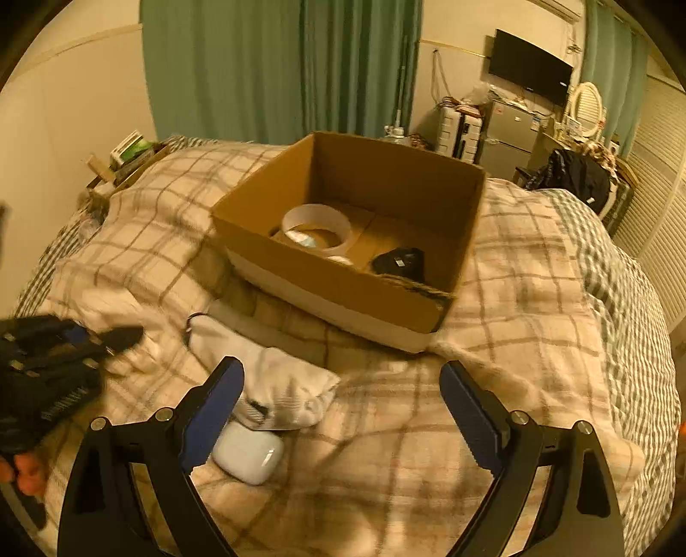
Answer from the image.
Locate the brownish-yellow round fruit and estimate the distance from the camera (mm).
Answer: not in the image
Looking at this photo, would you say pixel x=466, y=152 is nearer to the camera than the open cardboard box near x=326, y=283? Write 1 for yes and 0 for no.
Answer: 0
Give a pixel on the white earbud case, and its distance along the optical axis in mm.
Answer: x=249, y=456, 156 mm
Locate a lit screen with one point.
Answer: not found
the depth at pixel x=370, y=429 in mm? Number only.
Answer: 174
